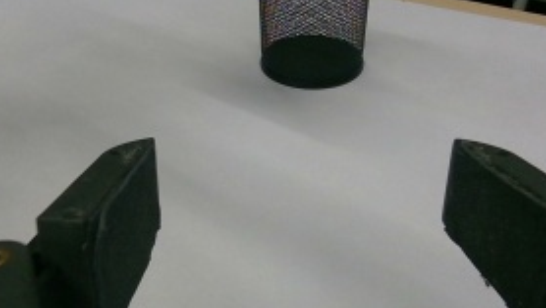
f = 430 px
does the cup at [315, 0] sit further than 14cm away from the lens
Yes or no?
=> yes
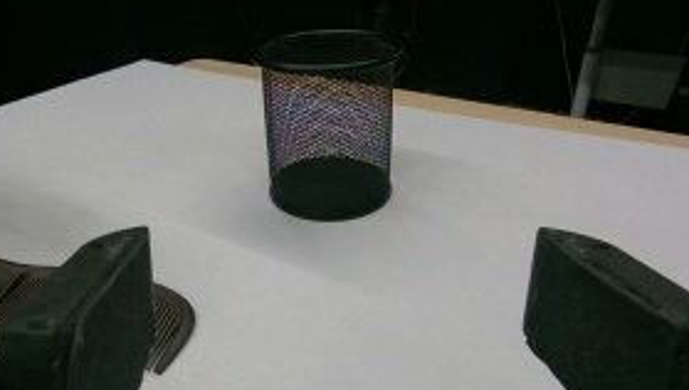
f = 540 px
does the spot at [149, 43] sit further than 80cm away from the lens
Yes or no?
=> yes
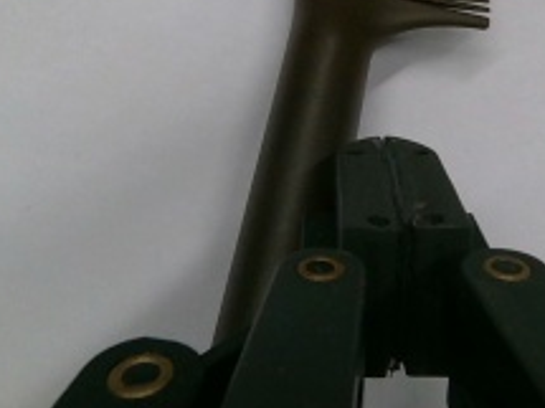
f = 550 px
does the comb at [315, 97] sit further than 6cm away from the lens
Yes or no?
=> yes
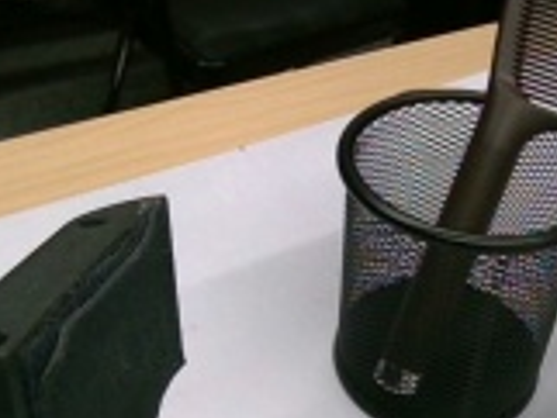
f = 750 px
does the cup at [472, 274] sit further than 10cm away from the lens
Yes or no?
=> yes
